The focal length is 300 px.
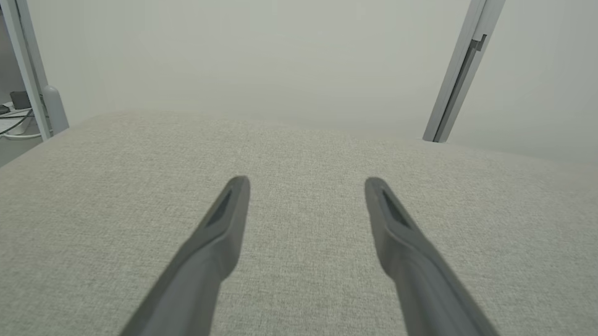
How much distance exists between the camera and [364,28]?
0.64 meters

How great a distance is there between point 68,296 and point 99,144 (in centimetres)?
21.8

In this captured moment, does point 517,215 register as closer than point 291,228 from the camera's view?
No

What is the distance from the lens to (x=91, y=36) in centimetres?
72.9

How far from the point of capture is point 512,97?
684 millimetres

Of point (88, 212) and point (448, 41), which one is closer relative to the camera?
point (88, 212)

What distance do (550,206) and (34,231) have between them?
49.1 centimetres

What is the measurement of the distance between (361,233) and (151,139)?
279 millimetres

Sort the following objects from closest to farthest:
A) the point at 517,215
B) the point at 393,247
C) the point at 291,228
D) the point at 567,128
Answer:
1. the point at 393,247
2. the point at 291,228
3. the point at 517,215
4. the point at 567,128

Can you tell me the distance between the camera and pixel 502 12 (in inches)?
23.43

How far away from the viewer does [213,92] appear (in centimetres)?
76.5

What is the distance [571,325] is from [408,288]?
0.23 m

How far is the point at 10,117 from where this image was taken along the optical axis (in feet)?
3.80

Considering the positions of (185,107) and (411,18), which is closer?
(411,18)

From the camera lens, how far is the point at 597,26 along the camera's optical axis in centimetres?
58.0

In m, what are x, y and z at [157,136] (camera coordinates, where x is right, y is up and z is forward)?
(-0.178, 0.041, 0.391)

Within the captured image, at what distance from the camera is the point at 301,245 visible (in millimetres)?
243

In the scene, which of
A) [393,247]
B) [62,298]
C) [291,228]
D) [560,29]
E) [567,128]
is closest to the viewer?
[393,247]

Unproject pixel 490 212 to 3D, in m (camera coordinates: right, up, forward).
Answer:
(0.196, -0.045, 0.298)

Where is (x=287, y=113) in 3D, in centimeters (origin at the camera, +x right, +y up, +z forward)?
(-2.8, 13.8, 76.5)

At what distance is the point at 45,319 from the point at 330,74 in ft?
2.11

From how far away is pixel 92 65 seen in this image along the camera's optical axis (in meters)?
0.77

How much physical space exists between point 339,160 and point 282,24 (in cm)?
42.9
